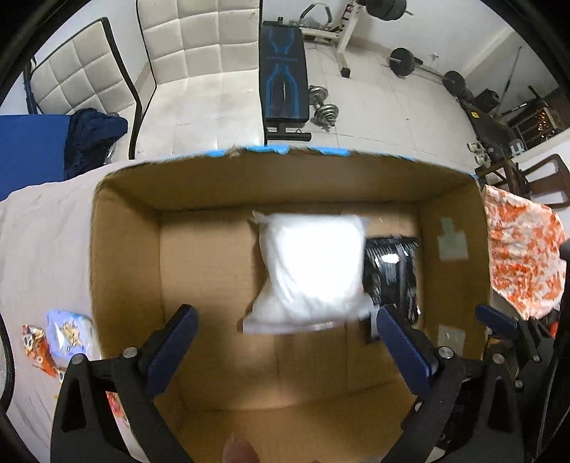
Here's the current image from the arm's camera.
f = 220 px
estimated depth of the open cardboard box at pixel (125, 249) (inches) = 6
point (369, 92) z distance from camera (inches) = 47
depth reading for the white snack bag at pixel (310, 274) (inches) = 7
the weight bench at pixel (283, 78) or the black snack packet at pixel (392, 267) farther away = weight bench
